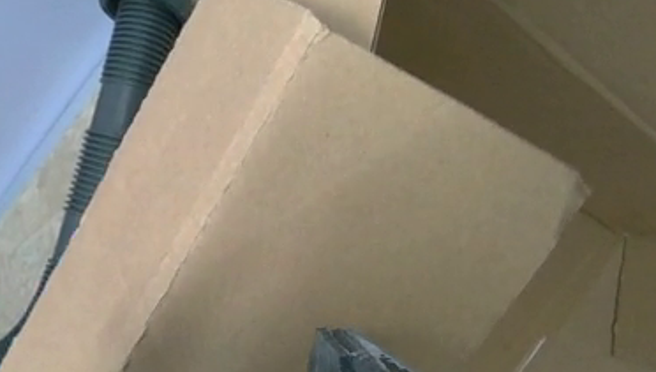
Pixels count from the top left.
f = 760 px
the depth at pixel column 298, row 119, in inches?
Approximately 5.8 inches.
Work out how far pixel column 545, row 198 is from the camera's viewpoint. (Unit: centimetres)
Approximately 17.1 centimetres.
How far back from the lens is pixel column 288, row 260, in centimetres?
Approximately 15.2 centimetres.
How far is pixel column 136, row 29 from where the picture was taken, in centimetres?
Approximately 53.0 centimetres.
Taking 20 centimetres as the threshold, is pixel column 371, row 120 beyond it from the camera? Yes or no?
No.
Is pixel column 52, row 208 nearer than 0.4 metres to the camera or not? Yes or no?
No.
